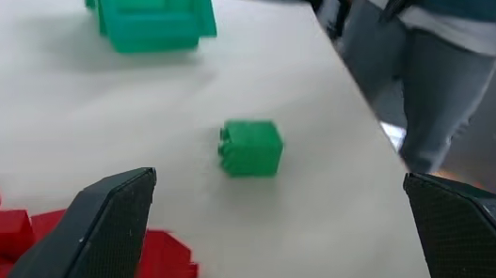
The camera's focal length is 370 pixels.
Measured across, the block comes to five centimetres.
Between the block and the person, the one lying at greater depth is the person.
The real-world distance between the block and the person is approximately seventy-four centimetres.
